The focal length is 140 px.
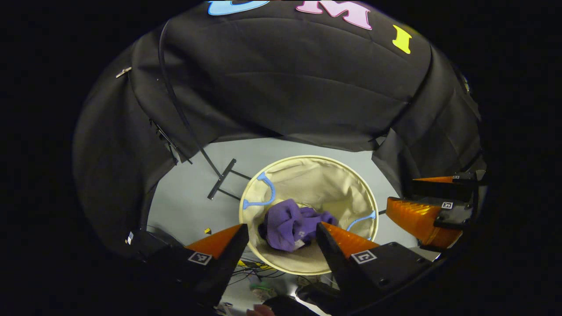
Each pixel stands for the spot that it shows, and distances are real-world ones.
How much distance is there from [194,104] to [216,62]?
11.48 inches

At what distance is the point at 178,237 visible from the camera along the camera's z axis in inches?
25.28

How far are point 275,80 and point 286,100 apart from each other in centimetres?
13.3

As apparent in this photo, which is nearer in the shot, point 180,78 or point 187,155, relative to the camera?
point 180,78

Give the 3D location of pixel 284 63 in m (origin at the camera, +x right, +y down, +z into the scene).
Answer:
(0.013, -0.440, 0.440)

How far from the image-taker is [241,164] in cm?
100.7

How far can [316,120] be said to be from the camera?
765 mm

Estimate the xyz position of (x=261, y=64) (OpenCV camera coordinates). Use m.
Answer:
(-0.081, -0.436, 0.441)

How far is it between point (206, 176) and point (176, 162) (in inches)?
15.63

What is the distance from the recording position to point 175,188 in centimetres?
84.3

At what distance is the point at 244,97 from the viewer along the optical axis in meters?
0.592

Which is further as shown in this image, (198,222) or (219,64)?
(198,222)

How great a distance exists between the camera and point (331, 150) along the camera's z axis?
3.754 ft

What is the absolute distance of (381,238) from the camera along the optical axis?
0.790 m

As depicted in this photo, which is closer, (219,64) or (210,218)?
(219,64)

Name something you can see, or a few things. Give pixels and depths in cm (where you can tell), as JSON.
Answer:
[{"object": "round cream laundry hamper", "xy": [307, 169]}, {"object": "pale grey floor", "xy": [189, 197], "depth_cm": 82.9}]

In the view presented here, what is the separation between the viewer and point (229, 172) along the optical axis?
966mm

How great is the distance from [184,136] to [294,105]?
0.735 metres
